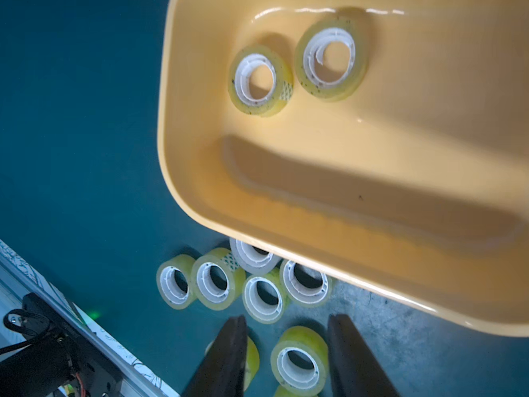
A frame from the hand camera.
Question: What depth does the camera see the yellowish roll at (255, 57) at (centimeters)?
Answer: The camera is 19.5 centimeters from the yellowish roll at (255, 57).

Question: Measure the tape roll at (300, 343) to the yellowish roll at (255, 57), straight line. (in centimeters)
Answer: Just about 21.2 centimeters.

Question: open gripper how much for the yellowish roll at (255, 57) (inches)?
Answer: It measures about 1.9 inches.

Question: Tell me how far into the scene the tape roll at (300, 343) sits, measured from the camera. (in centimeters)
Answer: Roughly 22.1 centimeters.

